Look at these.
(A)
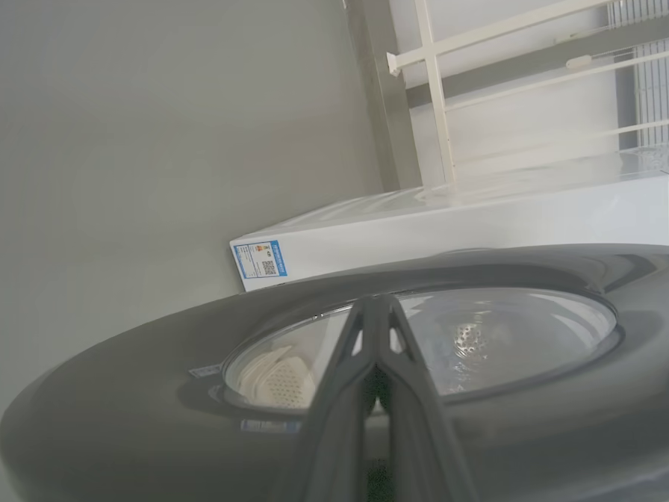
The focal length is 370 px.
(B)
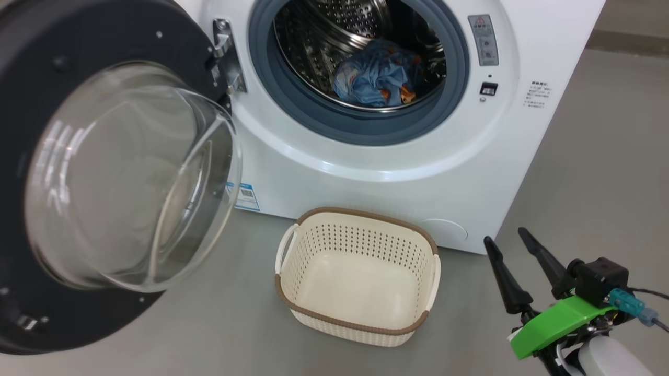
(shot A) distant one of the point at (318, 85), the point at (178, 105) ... the point at (318, 85)
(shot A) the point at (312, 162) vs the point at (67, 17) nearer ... the point at (67, 17)
